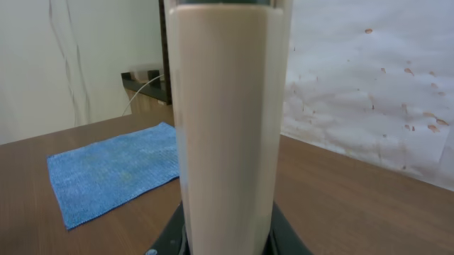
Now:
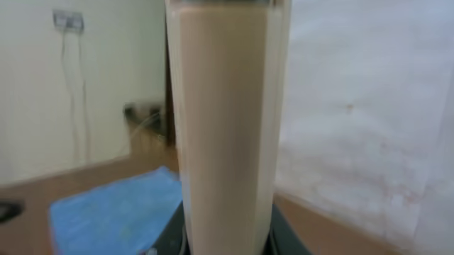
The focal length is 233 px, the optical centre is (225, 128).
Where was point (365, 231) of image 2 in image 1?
[381, 168]
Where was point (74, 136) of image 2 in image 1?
[74, 105]
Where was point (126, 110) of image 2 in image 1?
[124, 76]
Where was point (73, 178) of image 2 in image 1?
[70, 136]
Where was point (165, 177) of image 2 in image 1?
[165, 132]
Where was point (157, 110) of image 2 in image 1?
[156, 72]
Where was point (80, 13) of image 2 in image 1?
out of view
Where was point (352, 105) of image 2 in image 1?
[371, 27]
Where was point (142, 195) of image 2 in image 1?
[141, 146]
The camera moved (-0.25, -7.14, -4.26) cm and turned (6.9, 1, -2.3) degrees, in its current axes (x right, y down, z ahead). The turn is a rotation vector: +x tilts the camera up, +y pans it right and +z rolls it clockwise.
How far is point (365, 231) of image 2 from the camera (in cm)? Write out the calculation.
In image 1: (381, 168)
Lens distortion: small
Without the rotation = (381, 168) rotated by (-6.9, -1, 2.3) degrees = (377, 203)
Disparity in y = 203 - 231 = -28 px
Pixels from centre = 203 - 128 = 75 px
Depth = (focal length * move down - pixels from centre * move ahead) / disparity = (233 * (-7.14) - 75 * (-4.26)) / (-28) = (-1663.62 - (-319.5)) / (-28) = -1344.12 / (-28) = 48.0 cm
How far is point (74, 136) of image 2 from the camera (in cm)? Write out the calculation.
In image 1: (74, 105)
Lens distortion: small
Without the rotation = (74, 105) rotated by (-6.9, -1, 2.3) degrees = (70, 127)
Disparity in y = 127 - 136 = -9 px, too small to triangulate
Estimated depth ≈ 171.3 cm
